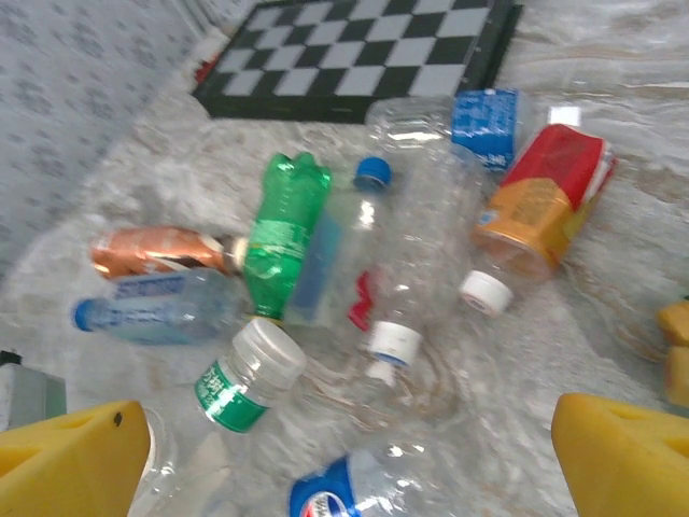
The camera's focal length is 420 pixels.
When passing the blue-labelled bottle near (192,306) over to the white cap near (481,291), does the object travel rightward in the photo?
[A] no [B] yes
[B]
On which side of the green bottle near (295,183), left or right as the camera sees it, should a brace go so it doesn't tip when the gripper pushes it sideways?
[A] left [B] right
[A]
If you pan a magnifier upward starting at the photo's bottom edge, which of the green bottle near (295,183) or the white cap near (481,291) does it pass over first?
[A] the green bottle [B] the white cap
[B]
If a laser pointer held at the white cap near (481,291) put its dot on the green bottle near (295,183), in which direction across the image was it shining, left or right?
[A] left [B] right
[A]
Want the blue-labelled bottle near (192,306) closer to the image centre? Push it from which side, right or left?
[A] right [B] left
[B]
